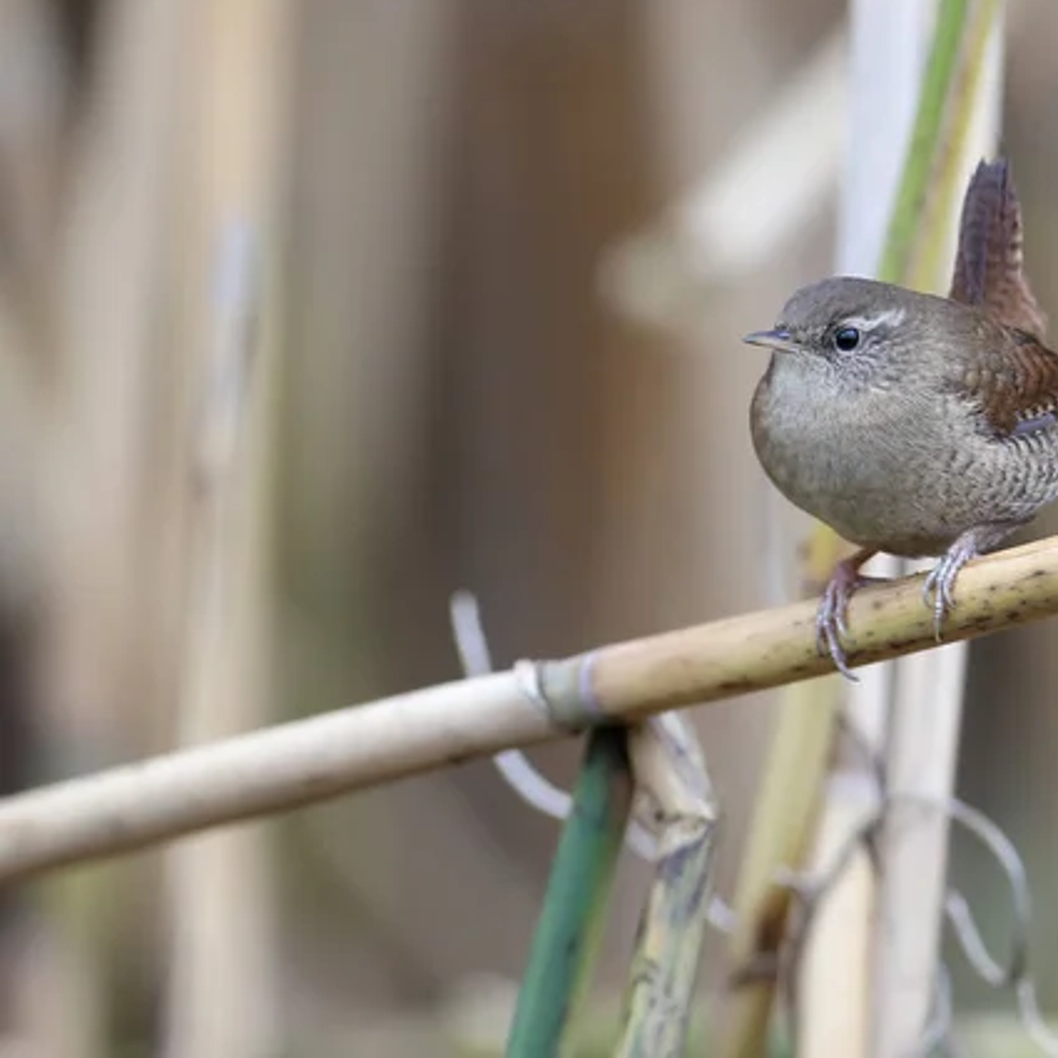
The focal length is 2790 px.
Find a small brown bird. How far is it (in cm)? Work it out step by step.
Position in the image: (917, 409)
Endpoints: (822, 648), (1006, 170)
Size in the image = sqrt((1006 - 822)**2 + (648 - 170)**2) = 512 px
Real size ~ 8.6 cm
Distance from the camera = focal length * real size / size in the image = 2790 * 8.6 / 512 = 46.9 cm
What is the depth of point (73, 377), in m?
0.640
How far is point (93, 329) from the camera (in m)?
0.640
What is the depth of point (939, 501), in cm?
45.0
